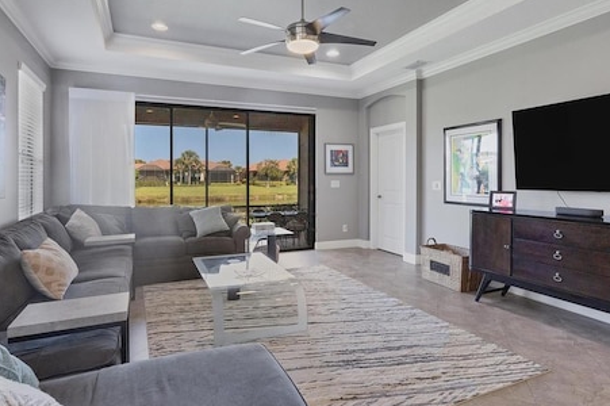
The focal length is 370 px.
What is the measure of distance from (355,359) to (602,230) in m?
2.09

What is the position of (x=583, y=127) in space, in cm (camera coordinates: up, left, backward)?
(67, -247, -331)

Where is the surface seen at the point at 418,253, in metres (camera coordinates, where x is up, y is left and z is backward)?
(-0.72, -1.63, -5.41)

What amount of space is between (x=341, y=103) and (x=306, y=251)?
8.82ft

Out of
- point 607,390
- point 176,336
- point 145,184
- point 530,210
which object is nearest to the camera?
point 607,390

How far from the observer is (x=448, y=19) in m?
3.90

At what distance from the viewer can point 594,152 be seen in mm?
3251

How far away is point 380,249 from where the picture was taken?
21.2 feet

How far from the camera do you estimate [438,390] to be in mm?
2274

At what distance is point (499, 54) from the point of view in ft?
13.6

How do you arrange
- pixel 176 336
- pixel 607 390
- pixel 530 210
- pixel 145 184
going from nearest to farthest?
pixel 607 390 → pixel 176 336 → pixel 530 210 → pixel 145 184

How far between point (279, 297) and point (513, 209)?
8.05ft

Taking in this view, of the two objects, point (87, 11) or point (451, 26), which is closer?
point (87, 11)

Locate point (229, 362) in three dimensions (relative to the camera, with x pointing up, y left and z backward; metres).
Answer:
(-0.65, 0.32, -1.56)

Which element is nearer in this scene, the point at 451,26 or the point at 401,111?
the point at 451,26

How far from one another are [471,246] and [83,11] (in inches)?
173

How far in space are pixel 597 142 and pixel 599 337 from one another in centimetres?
161

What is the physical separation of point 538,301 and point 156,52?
525 cm

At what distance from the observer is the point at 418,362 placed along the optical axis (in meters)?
2.59

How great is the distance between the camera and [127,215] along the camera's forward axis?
192 inches

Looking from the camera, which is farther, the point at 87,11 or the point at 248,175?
the point at 248,175

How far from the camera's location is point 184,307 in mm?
3567

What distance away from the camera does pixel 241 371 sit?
4.87 ft
